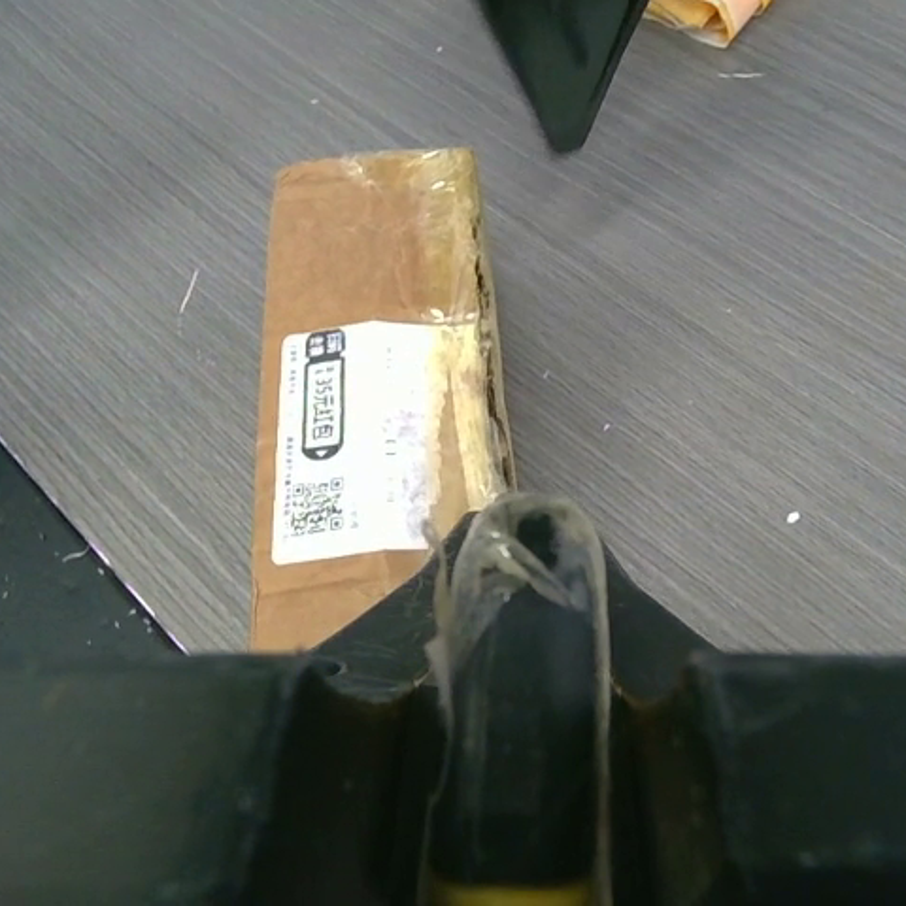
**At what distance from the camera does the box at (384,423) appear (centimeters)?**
21.8cm

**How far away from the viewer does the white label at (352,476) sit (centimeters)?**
21.2cm

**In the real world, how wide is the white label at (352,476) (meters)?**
0.045m

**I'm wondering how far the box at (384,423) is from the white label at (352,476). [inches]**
0.7in

